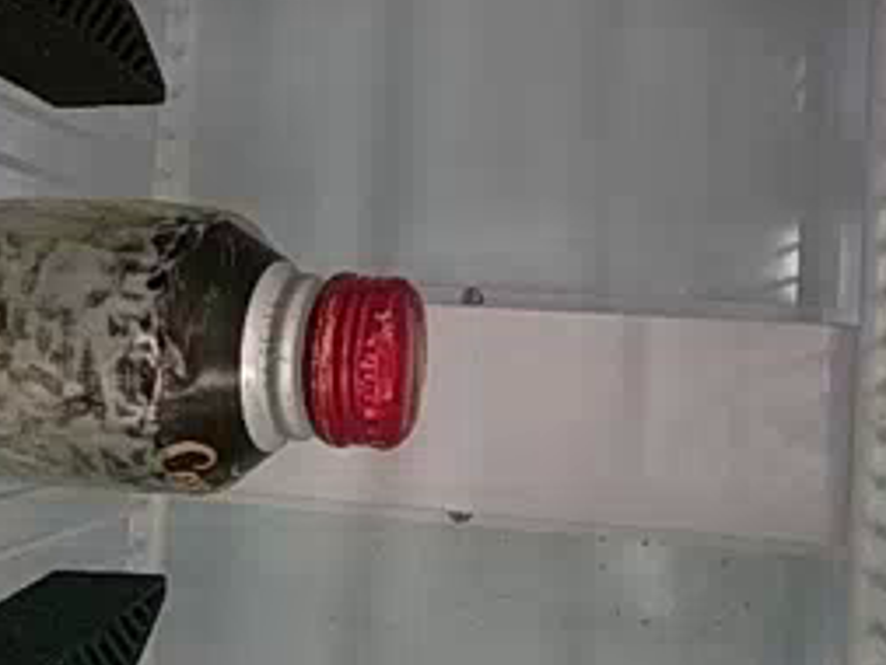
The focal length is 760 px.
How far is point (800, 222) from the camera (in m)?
0.297
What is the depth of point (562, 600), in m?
0.309
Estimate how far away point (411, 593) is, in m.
0.319
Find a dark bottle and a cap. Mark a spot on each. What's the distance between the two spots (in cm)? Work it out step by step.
Dark bottle: at (92, 344), depth: about 14.3 cm
Cap: at (365, 327), depth: about 15.4 cm
Difference across the image: about 5.1 cm
Depth difference = 15.4 - 14.3 = 1.1 cm
Distance = sqrt(difference across the image^2 + depth difference^2) = sqrt(5.1^2 + 1.1^2) = 5.2 cm
